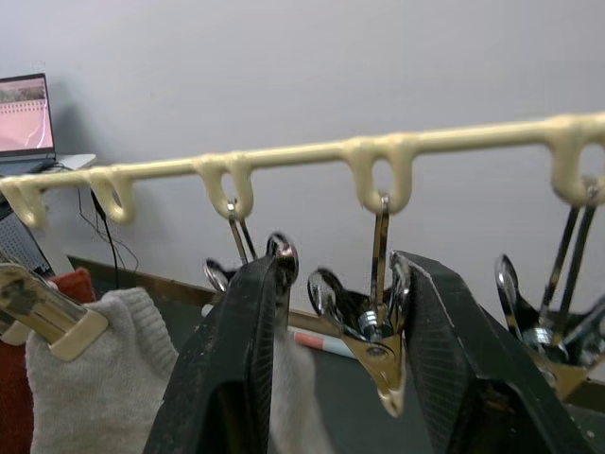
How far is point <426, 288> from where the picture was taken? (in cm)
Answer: Point <426, 288> sits about 8.1 centimeters away.
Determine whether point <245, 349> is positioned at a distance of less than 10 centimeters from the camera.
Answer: Yes
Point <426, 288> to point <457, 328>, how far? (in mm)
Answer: Just about 16 millimeters.
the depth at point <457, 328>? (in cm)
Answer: The camera is 6.6 centimeters from point <457, 328>.
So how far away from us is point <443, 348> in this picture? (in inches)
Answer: 2.7 inches from the camera.
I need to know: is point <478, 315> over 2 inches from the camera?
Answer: Yes
